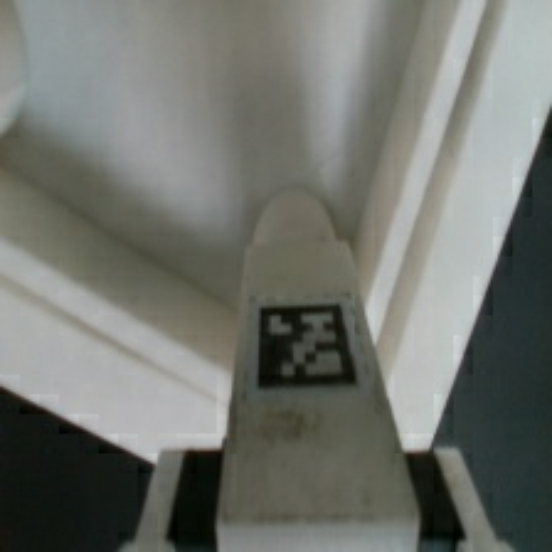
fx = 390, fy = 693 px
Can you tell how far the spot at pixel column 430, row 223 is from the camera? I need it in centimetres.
That's 11.5 cm.
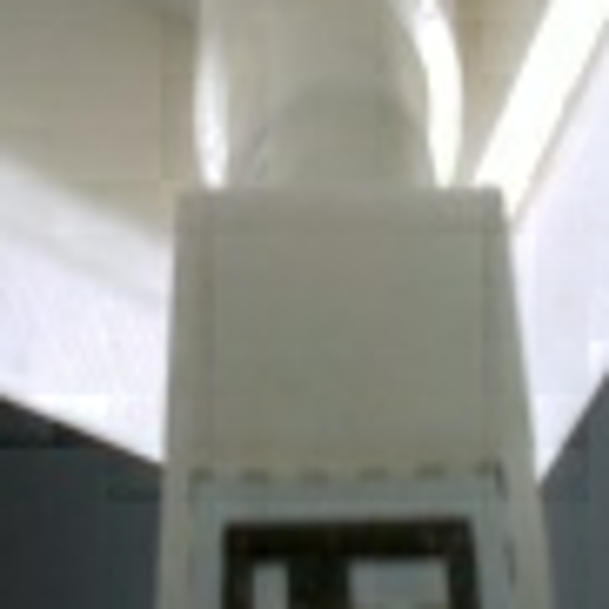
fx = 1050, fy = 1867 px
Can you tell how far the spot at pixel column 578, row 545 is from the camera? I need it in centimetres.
That's 20.7 cm.
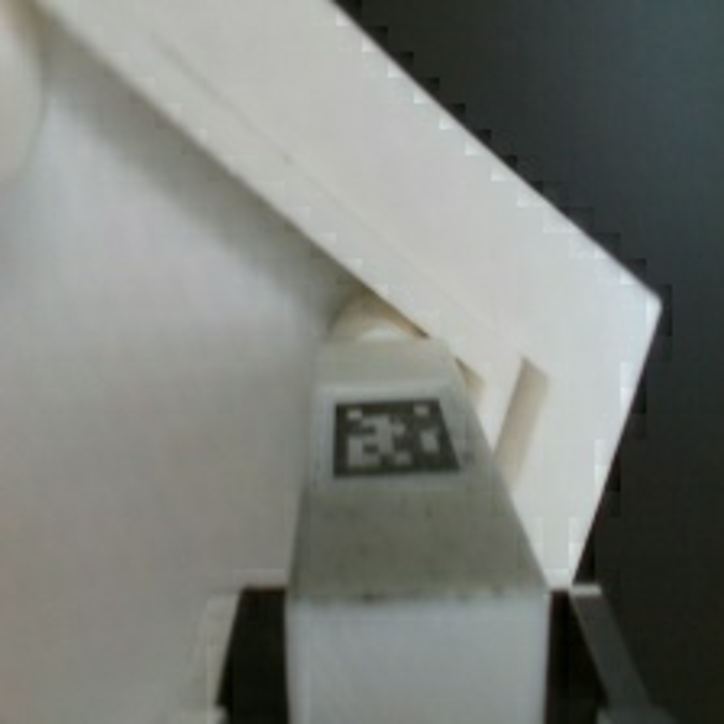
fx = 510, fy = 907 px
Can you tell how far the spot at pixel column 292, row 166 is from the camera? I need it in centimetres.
That's 11.0 cm.
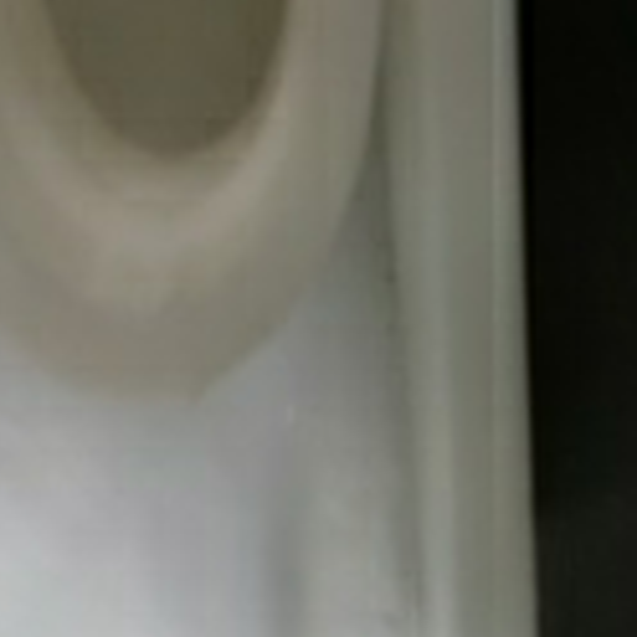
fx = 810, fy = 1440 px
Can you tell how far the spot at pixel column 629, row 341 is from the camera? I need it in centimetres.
That's 8.3 cm.
